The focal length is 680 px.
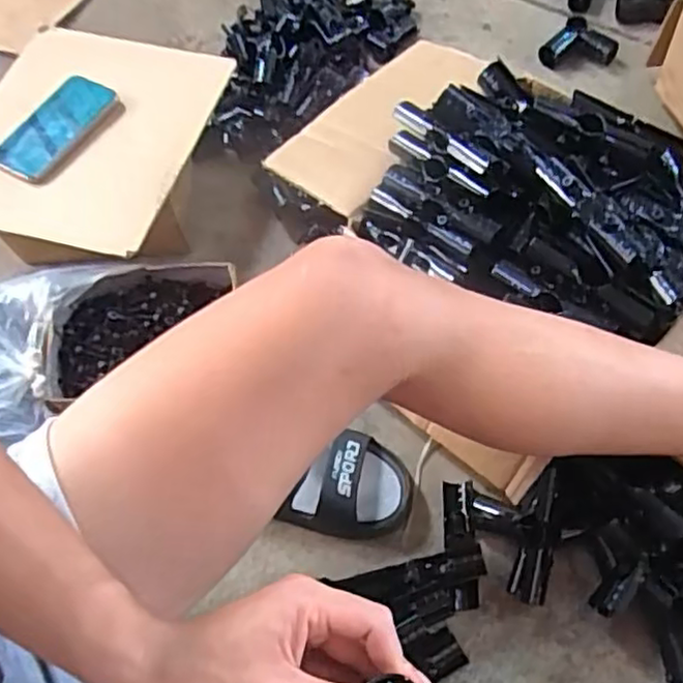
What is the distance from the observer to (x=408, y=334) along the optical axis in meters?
0.497

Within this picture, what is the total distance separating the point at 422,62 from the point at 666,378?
48.3 centimetres

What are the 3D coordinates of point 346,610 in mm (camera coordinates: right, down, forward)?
(5, 139, 339)

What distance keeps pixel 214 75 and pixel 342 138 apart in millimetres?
216

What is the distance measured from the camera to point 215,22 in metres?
1.108

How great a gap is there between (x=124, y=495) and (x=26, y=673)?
119 millimetres

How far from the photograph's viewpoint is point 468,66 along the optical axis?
2.523 ft

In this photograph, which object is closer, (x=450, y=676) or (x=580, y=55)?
(x=450, y=676)

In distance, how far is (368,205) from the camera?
715 mm

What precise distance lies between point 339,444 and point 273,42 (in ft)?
1.936

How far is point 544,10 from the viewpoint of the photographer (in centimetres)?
104.1

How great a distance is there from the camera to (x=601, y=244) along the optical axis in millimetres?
591

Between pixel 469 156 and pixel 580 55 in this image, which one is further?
pixel 580 55

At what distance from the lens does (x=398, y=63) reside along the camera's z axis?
2.760 ft

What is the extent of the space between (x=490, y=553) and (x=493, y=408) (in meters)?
0.204

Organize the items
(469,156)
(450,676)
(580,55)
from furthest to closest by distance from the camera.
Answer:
(580,55) → (469,156) → (450,676)

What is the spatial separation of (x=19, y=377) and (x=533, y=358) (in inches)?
19.79

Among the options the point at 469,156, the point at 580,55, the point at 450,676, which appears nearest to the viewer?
the point at 450,676

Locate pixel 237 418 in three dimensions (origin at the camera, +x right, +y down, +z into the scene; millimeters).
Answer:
(-66, 56, 478)

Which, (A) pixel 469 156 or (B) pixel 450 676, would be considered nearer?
(B) pixel 450 676

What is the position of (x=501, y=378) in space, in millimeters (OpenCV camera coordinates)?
(127, 31, 513)

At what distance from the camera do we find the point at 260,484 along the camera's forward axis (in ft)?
1.580

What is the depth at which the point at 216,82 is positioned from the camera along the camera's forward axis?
2.926 feet
